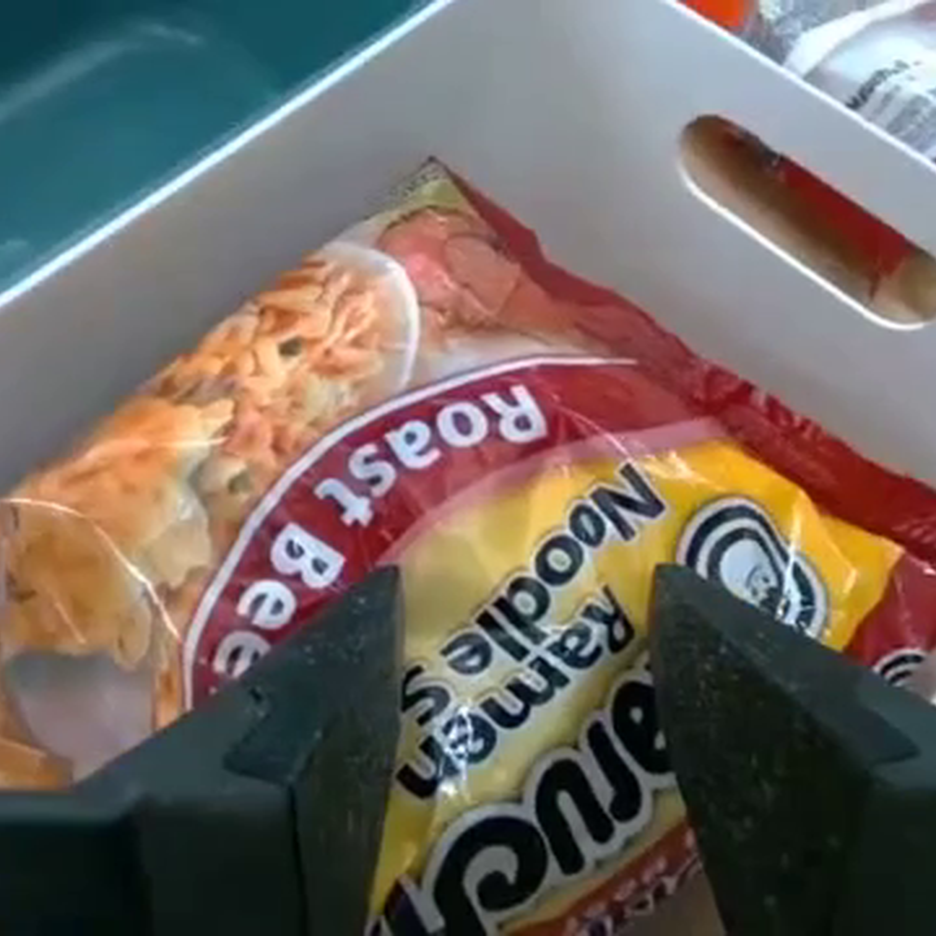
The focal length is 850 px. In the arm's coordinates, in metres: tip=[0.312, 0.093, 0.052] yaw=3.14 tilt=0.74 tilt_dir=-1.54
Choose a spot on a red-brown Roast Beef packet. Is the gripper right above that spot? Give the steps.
Red-brown Roast Beef packet: at (393, 521)
Spot straight below the gripper: (526, 619)
Gap right in the image ≈ -0.018 m
Gap up in the image ≈ 0.014 m
Image right, in the arm's axes = (cos(yaw), sin(yaw)) = (cos(3.14), sin(3.14)) = (-1.000, 0.002)
Image up, in the arm's axes = (-sin(yaw), cos(yaw)) = (-0.002, -1.000)
Move = gap right · image right + gap up · image up = -0.018 · (-1.000, 0.002) + 0.014 · (-0.002, -1.000) = (0.018, -0.014) m
New position = tip + move = (0.312, 0.093) + (0.018, -0.014) = (0.330, 0.079) m
Distance to move = √(0.018² + (-0.014)²) = 0.023 m
Lined up (within 0.02 m)? 0.023 ≥ 0.02, so no
